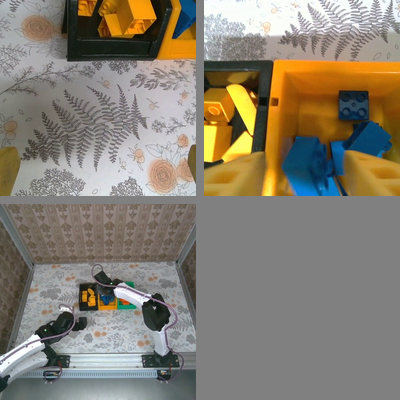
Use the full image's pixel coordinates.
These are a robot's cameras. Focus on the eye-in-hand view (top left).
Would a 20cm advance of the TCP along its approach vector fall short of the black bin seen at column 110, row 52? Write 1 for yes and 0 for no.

0

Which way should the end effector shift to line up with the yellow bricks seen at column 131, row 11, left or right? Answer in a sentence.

In the photo, the yellow bricks seen at column 131, row 11 is found to the right of the gripper.

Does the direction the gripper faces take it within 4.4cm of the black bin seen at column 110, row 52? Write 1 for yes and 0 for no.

1

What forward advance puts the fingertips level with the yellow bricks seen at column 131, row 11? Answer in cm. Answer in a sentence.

Ignoring sideways offset, the yellow bricks seen at column 131, row 11 is ahead of the fingertips along the gripper's axis by 14.5cm.

